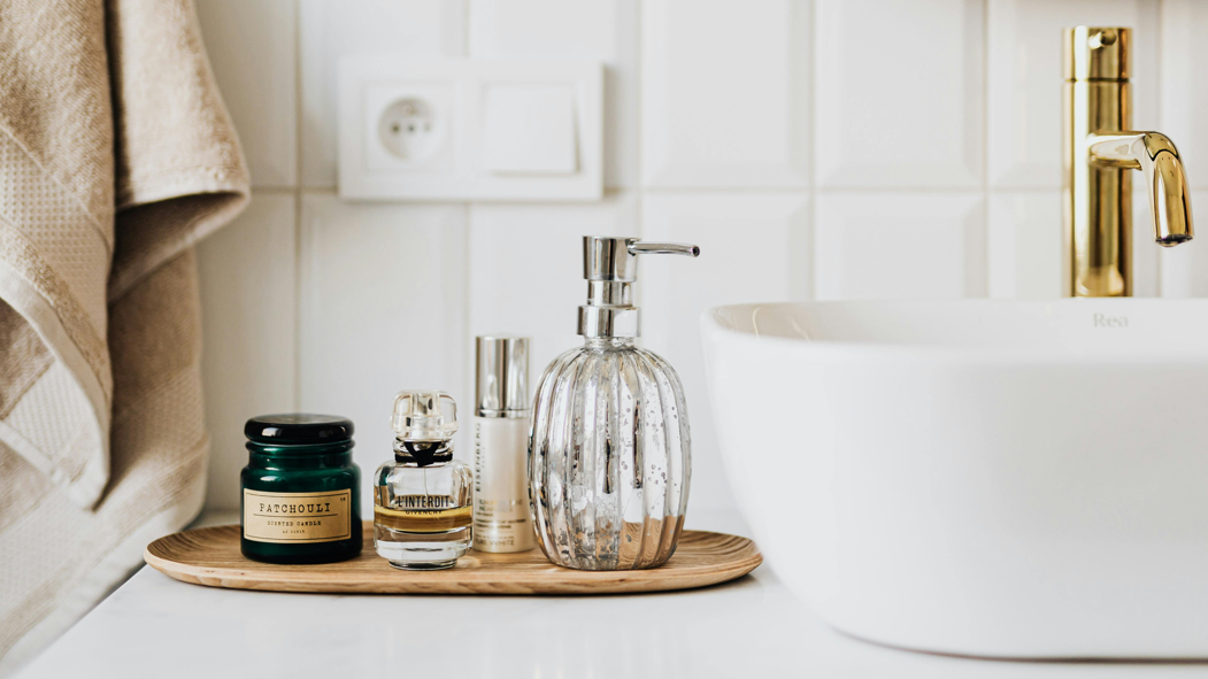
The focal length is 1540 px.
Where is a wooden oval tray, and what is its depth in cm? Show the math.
Pixel: (461, 580)
Edge pixels: (149, 562), (746, 571)
Span in the image = √((746 - 149)² + (571 - 562)²) = 597 px
Actual span ≈ 29.4 cm
Depth = focal length · actual span / span in the image = 1540 · 29.4 / 597 = 75.8 cm
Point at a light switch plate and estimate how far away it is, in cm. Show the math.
Pixel: (470, 128)
Edge pixels: (340, 128), (601, 131)
Span in the image = √((601 - 340)² + (131 - 128)²) = 261 px
Actual span ≈ 15.9 cm
Depth = focal length · actual span / span in the image = 1540 · 15.9 / 261 = 93.8 cm
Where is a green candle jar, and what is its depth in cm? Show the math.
Pixel: (300, 490)
Edge pixels: (298, 413), (301, 561)
Span in the image = √((301 - 298)² + (561 - 413)²) = 148 px
Actual span ≈ 7.5 cm
Depth = focal length · actual span / span in the image = 1540 · 7.5 / 148 = 78.0 cm
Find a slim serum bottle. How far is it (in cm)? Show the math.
Pixel: (501, 445)
Edge pixels: (501, 337), (501, 552)
Span in the image = 552 - 337 = 215 px
Actual span ≈ 11.3 cm
Depth = focal length · actual span / span in the image = 1540 · 11.3 / 215 = 80.9 cm
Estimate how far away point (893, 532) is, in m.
0.647
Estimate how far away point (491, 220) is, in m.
0.951
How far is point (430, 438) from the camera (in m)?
0.777
